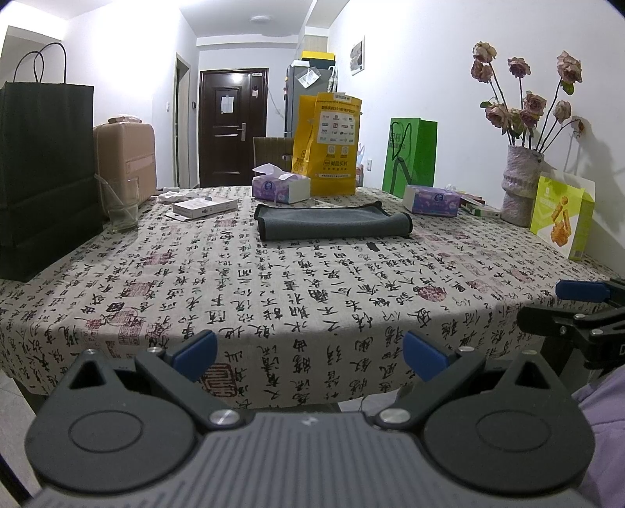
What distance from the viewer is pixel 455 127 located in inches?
43.91

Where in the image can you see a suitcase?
(125, 156)

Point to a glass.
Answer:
(121,203)

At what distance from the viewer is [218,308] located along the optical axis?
29.5 cm

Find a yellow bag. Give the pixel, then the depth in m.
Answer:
[326,144], 0.764 m

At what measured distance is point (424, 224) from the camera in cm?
63.7

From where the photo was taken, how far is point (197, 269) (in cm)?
37.8

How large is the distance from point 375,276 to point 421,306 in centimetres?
8.4

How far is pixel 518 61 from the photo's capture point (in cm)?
45.0

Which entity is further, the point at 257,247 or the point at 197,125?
the point at 197,125

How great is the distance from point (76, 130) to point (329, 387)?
0.601m

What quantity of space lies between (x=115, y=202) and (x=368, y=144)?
2.059 meters

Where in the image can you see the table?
(273, 289)

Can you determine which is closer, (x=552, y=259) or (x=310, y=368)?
(x=310, y=368)

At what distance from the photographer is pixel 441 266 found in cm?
42.5

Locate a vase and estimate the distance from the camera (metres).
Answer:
(521, 191), 0.669 metres

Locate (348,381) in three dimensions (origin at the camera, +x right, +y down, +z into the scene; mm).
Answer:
(41, 133, 300)

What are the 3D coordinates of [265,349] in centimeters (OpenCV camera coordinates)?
(-4.4, 8.4, 26.8)

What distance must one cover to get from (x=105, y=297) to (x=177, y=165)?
393.8 centimetres

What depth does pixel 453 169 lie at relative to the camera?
118.4cm

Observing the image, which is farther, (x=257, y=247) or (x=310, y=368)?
(x=257, y=247)

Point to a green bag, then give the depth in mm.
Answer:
(412, 156), 822 mm

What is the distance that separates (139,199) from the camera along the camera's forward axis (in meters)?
0.654
